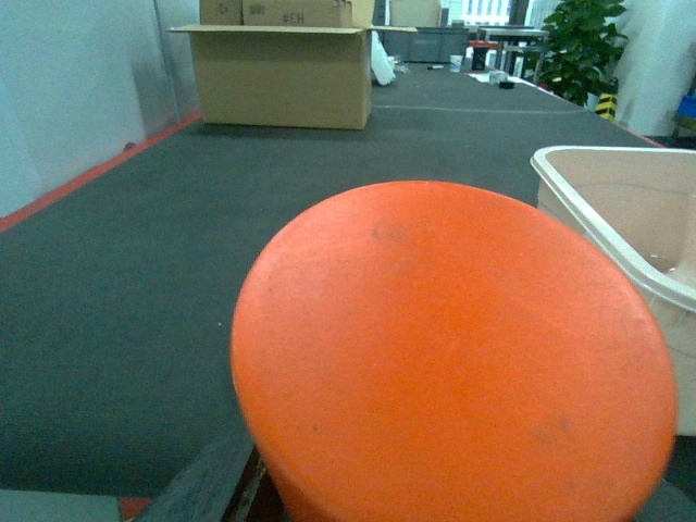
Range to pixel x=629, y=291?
Approx. 74 millimetres.
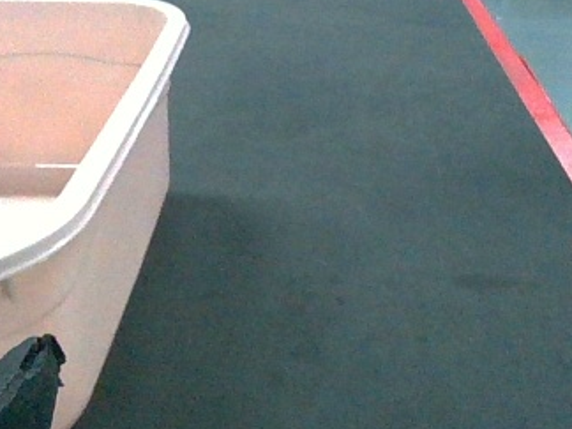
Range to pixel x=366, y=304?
Approx. 455 millimetres.
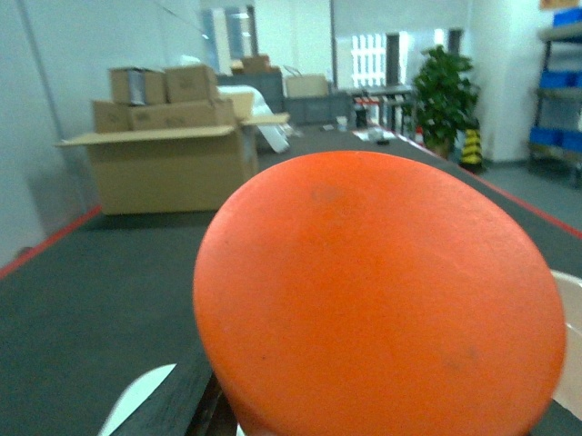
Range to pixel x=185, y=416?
Approx. 63 millimetres.
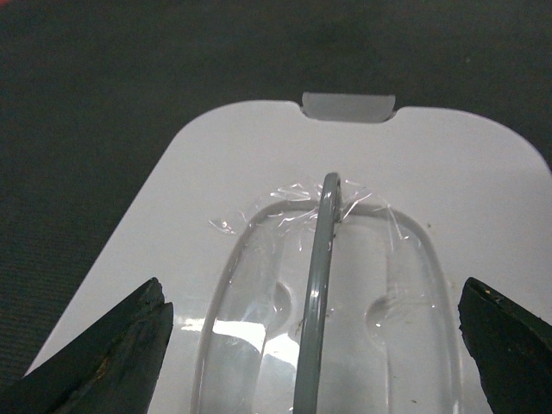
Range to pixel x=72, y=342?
Approx. 74 millimetres.
